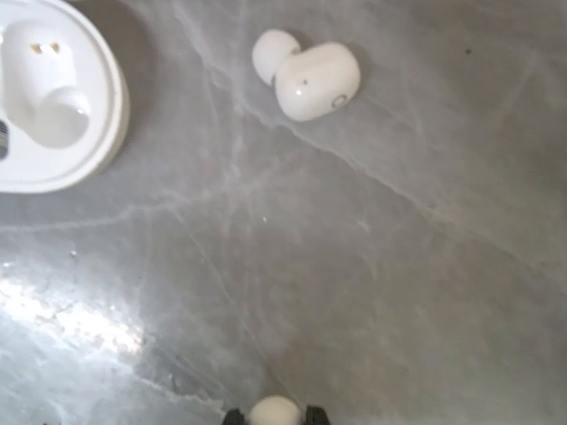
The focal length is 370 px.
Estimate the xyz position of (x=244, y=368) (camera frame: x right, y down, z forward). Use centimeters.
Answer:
(-1.2, 4.3, 10.8)

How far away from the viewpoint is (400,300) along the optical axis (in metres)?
0.113

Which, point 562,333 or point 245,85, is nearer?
point 245,85

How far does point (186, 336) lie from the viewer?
10.4cm

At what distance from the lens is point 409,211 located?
11.1 cm

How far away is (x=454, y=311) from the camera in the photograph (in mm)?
116

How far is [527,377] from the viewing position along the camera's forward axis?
0.399ft

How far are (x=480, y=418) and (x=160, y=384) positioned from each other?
0.336ft

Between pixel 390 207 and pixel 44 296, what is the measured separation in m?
0.100

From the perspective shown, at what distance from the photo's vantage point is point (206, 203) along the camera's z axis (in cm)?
10.2

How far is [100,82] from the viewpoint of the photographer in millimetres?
78

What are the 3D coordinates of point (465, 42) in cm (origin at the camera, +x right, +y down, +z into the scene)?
(5.2, -4.5, 10.9)

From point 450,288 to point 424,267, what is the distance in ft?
0.036

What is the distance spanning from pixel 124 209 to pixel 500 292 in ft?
0.378

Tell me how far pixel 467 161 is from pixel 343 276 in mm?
49

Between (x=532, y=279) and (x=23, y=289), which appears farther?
(x=532, y=279)

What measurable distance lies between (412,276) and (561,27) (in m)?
0.081

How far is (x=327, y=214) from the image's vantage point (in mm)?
107

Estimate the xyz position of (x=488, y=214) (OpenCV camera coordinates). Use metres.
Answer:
(0.062, 0.001, 0.114)

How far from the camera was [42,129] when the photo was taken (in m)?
0.077
